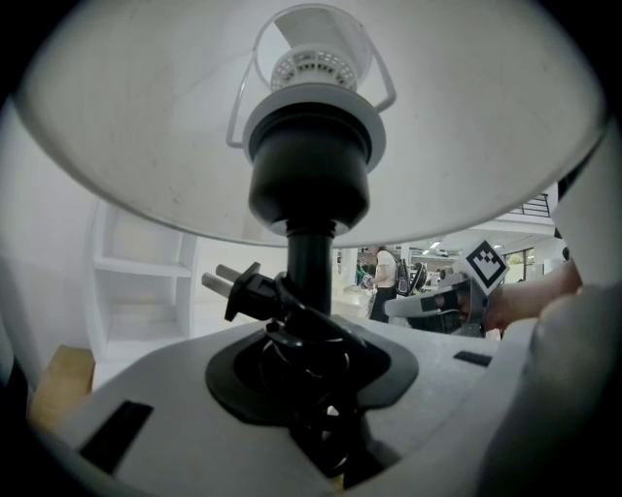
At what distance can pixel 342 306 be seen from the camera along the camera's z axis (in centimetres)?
132.6

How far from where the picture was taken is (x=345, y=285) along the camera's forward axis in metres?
1.736

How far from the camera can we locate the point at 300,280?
3.30 inches

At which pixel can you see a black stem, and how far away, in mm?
(309,259), 84 mm

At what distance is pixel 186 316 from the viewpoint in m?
0.340

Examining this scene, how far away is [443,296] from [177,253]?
2.497 ft

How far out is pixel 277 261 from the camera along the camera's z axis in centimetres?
96.2

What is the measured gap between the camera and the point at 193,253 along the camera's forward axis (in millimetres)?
343

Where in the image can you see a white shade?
[146,127]

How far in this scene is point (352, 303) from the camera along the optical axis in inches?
51.89

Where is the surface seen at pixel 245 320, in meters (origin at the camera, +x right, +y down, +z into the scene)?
(-0.324, 0.359, 0.640)

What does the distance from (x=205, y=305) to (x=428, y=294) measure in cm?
77.2

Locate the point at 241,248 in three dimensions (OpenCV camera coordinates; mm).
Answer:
(-370, 1, 731)

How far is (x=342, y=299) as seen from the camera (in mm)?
1431
